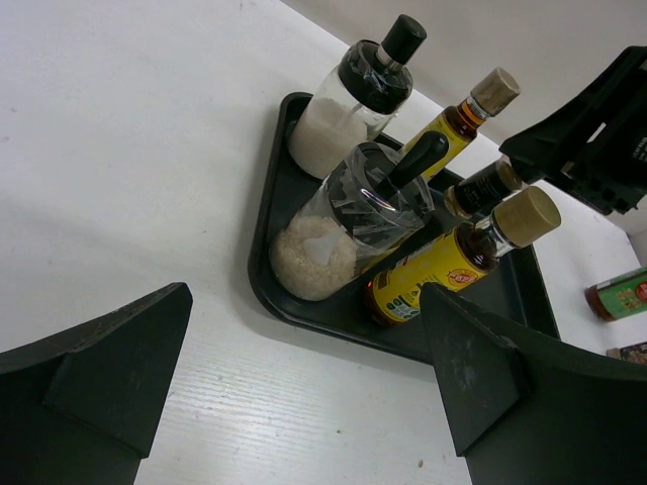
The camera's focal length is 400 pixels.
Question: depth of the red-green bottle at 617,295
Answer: Around 0.505 m

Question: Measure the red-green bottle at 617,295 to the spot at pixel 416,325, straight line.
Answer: Around 0.346 m

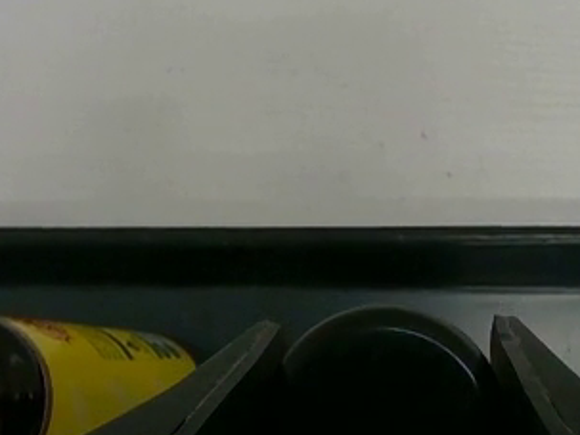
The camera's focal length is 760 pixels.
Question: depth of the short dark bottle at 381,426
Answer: Around 0.127 m

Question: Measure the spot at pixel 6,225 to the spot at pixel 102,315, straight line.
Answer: Around 0.049 m

